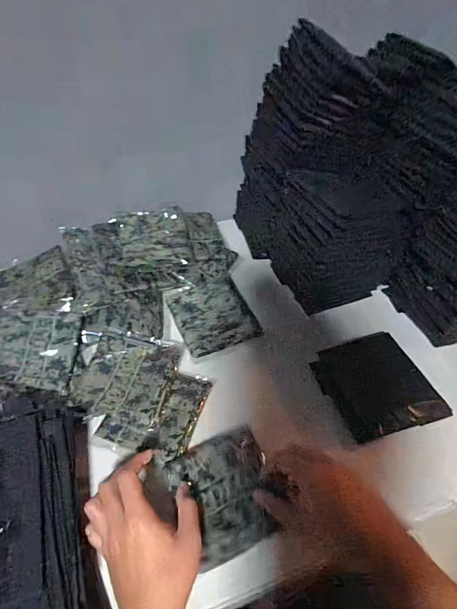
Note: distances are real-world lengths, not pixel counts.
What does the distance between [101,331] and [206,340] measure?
15.9 centimetres

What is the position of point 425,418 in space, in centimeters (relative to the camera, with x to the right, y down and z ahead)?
(25.3, 15.0, 47.3)

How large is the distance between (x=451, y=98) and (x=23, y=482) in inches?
27.88

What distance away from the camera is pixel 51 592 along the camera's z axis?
0.998 ft

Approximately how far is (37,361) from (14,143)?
30.8cm

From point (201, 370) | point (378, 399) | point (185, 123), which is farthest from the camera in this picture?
point (185, 123)

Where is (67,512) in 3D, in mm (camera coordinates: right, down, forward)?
(-168, 217, 354)

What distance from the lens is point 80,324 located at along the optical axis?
0.534 metres

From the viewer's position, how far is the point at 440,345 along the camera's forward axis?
572 millimetres

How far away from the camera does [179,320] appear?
1.920 feet

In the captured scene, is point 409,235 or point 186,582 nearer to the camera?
point 186,582

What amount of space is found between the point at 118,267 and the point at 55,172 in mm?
174

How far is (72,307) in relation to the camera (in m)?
0.542

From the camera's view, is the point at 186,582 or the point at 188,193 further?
the point at 188,193

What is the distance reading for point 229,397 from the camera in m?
0.510

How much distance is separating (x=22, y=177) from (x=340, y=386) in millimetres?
549

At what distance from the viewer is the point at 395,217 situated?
589 mm

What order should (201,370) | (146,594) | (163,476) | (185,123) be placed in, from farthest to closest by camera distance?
(185,123)
(201,370)
(163,476)
(146,594)

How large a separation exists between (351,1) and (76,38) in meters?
0.431

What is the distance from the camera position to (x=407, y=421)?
46.3 centimetres

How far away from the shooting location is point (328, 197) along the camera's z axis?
63.4 centimetres

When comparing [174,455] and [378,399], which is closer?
[174,455]

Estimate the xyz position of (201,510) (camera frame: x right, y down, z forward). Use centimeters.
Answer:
(-3.1, 23.5, 39.5)
